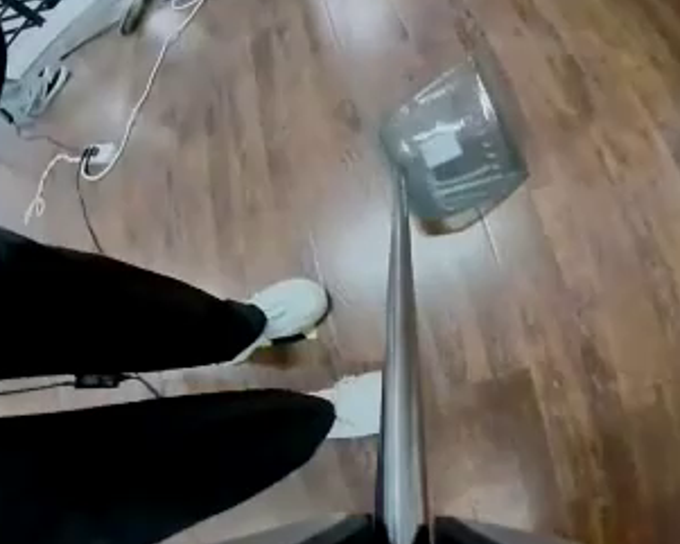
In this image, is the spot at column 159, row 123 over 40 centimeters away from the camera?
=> yes
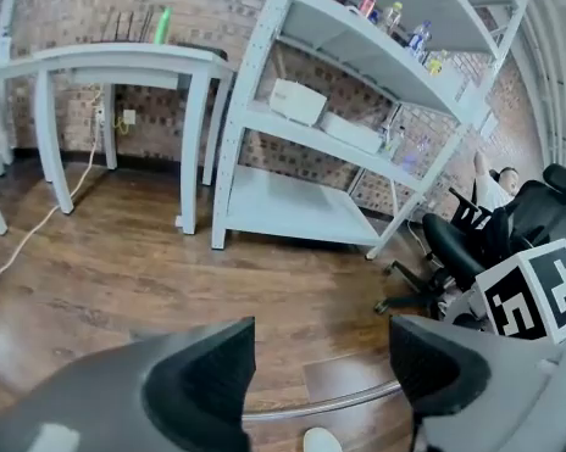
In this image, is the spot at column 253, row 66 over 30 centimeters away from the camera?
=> yes
